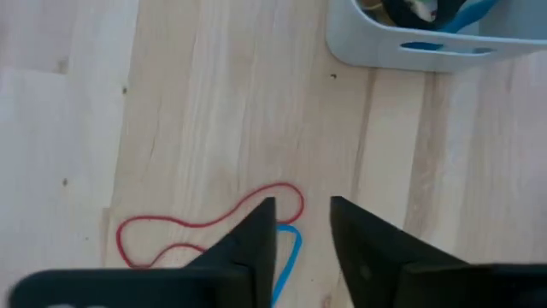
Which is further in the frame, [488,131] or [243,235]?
[488,131]

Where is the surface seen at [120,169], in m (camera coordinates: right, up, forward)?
(-0.120, -0.010, 0.212)

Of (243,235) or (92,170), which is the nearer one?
(243,235)

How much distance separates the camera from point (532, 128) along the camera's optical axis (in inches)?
8.93

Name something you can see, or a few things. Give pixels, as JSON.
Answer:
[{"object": "red band", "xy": [172, 230]}, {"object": "blue band", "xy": [291, 259]}]

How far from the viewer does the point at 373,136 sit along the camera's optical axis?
22.1 cm

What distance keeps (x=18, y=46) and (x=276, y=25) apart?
196mm

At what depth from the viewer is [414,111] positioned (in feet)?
0.729

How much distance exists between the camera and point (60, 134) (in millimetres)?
210

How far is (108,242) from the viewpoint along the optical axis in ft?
0.695

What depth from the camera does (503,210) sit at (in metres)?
0.226

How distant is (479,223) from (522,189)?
0.046 metres

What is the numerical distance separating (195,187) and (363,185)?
0.435 feet

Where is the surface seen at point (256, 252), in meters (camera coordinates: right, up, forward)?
(-0.004, -0.022, 0.064)

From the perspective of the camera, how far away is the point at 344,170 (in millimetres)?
220

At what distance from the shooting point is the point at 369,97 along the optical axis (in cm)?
22.0

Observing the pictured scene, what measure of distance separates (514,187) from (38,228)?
381 mm
